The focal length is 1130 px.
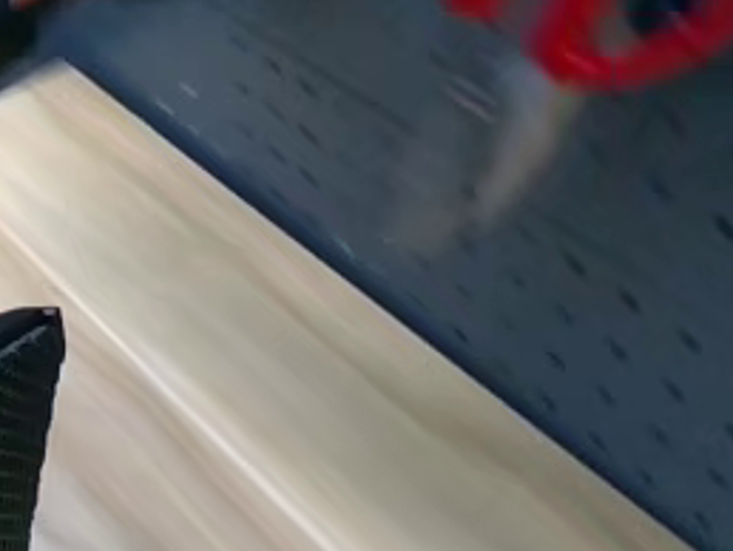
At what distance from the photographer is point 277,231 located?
539 millimetres

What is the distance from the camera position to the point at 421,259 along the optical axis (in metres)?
0.460

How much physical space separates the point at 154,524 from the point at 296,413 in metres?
0.074

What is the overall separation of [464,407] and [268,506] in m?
0.091

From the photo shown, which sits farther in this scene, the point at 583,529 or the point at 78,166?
the point at 78,166

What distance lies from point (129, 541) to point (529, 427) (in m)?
0.162

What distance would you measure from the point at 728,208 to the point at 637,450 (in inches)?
4.92

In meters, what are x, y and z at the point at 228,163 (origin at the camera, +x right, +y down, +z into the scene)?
(-0.068, -0.056, 0.552)

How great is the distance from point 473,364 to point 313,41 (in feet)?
0.485

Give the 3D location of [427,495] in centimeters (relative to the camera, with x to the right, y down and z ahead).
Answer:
(2.3, 8.3, 42.7)

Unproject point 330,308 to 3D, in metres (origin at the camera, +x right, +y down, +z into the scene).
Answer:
(-0.016, 0.014, 0.501)

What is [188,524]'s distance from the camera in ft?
1.364

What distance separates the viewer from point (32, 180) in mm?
560

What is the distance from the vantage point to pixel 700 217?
0.327 meters

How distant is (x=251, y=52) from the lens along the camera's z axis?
1.579 feet

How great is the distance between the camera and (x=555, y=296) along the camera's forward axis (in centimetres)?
40.4

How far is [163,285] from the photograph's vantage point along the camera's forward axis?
0.508 meters

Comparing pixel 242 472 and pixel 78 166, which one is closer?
pixel 242 472

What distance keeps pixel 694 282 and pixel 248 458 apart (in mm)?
186

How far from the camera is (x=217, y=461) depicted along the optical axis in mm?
437
